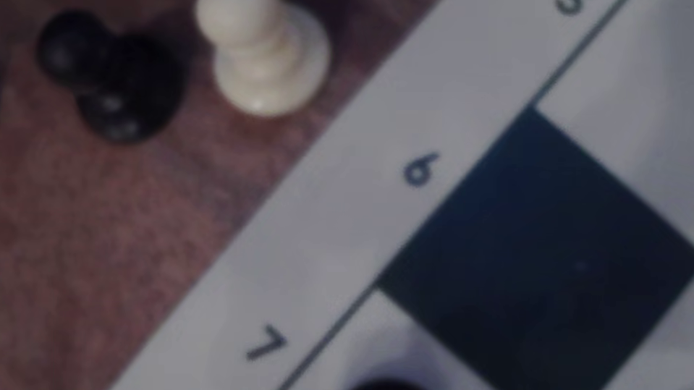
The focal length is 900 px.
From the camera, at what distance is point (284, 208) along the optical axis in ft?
0.461

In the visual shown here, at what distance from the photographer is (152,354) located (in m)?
0.139

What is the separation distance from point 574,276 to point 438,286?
0.82 inches

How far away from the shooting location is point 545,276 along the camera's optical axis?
0.133m

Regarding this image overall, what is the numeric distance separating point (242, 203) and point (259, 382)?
29mm

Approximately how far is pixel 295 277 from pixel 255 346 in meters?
0.013

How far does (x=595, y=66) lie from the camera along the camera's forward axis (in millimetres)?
138

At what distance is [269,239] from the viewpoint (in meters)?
0.140

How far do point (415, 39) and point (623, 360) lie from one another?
6.1cm

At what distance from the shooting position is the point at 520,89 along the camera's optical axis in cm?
13.9

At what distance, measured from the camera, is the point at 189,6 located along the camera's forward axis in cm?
15.0

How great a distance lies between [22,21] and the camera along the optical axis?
0.154 metres

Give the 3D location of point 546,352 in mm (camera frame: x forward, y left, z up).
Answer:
(131, -30, -24)

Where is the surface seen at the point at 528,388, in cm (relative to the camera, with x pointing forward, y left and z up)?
(13.1, -2.7, -2.9)

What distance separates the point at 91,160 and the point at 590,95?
8.3 cm

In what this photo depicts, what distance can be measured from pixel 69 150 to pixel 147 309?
0.103 ft

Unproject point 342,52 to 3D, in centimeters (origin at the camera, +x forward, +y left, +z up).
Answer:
(14.5, 0.1, 2.3)

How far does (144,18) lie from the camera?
5.93 inches
